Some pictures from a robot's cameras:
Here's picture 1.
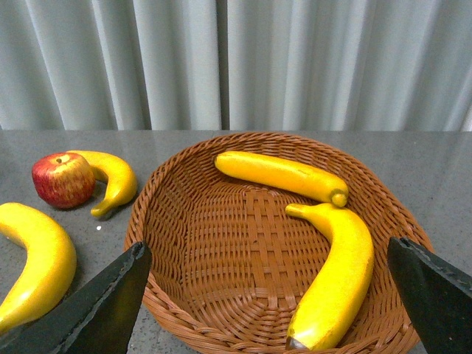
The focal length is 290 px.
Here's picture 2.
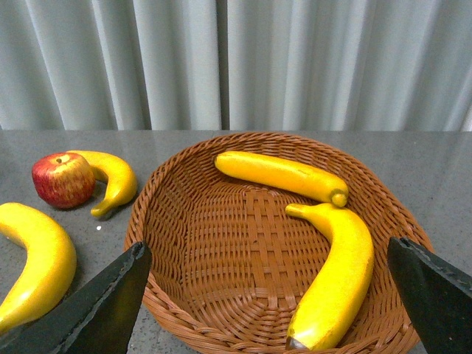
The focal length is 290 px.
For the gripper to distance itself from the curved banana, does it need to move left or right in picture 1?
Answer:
right
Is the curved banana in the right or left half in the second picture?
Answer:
left
